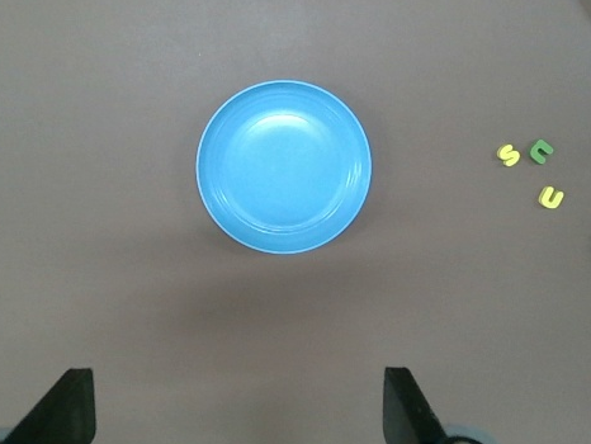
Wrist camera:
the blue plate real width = 8 inches
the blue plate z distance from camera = 22 inches
